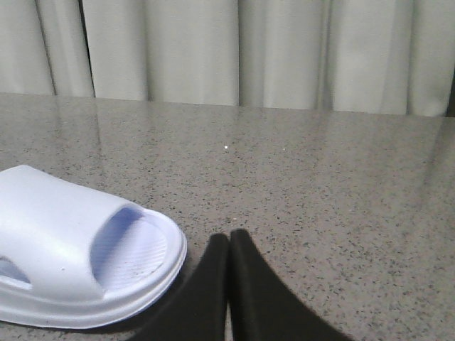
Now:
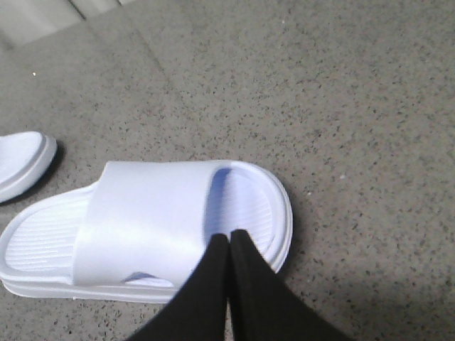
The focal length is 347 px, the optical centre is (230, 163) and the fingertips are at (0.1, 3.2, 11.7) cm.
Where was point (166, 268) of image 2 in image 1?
[37, 260]
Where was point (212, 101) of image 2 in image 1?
[145, 176]
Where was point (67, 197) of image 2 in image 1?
out of view
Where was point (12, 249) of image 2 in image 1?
out of view
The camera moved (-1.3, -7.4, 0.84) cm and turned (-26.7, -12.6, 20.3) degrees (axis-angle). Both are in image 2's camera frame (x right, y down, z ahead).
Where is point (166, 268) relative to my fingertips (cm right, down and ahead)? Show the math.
In image 1: (37, 260)
Lens distortion: small
Without the rotation = (37, 260) rotated by (26.7, 12.6, -20.3) degrees = (146, 138)
Disparity in y = 138 - 268 = -130 px
Pixels from centre = 138 - 163 = -25 px
Depth = (focal length * move down - pixels from centre * move ahead) / disparity = (347 * (-7.4) - (-25) * 0.84) / (-130) = (-2567.8 - (-21)) / (-130) = -2546.8 / (-130) = 19.6 cm
Right of the camera = (x - centre x) * depth / focal length = (166 - 230) * 19.6 / 347 = -3.6 cm
Down from the camera = (y - centre y) * depth / focal length = (268 - 163) * 19.6 / 347 = 5.9 cm
From the fingertips = (right, down, depth) - fingertips = (-3.6, 5.9, 19.6) - (0.1, 3.2, 11.7) = (-3.7, 2.7, 7.9) cm
Between the fingers? no
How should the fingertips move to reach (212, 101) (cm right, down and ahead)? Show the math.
In image 1: (145, 176)
Lens distortion: small
Without the rotation = (145, 176) rotated by (26.7, 12.6, -20.3) degrees = (199, 27)
Disparity in y = 27 - 101 = -74 px
Pixels from centre = 27 - 163 = -136 px
Depth = (focal length * move down - pixels from centre * move ahead) / disparity = (347 * (-7.4) - (-136) * 0.84) / (-74) = (-2567.8 - (-114.24)) / (-74) = -2453.56 / (-74) = 33.2 cm
Right of the camera = (x - centre x) * depth / focal length = (212 - 230) * 33.2 / 347 = -1.7 cm
Down from the camera = (y - centre y) * depth / focal length = (101 - 163) * 33.2 / 347 = -5.9 cm
From the fingertips = (right, down, depth) - fingertips = (-1.7, -5.9, 33.2) - (0.1, 3.2, 11.7) = (-1.8, -9.1, 21.5) cm
Between the fingers? no
